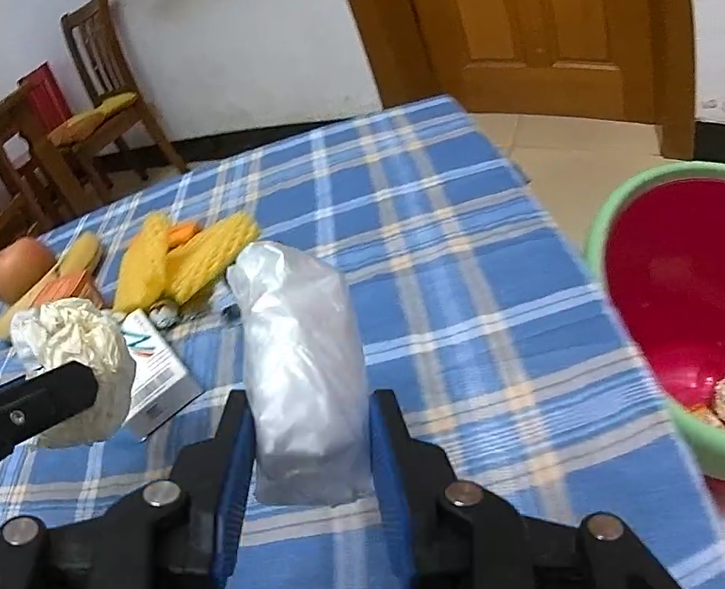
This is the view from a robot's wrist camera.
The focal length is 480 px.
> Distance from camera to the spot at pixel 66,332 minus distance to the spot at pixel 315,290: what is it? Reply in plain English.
Around 4 centimeters deeper.
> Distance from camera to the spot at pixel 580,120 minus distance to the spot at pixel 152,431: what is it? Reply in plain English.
Around 115 centimeters deeper.
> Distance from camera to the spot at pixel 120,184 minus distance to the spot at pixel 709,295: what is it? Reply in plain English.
Around 176 centimeters deeper.
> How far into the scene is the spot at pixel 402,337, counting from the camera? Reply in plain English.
It's roughly 25 centimeters from the lens.
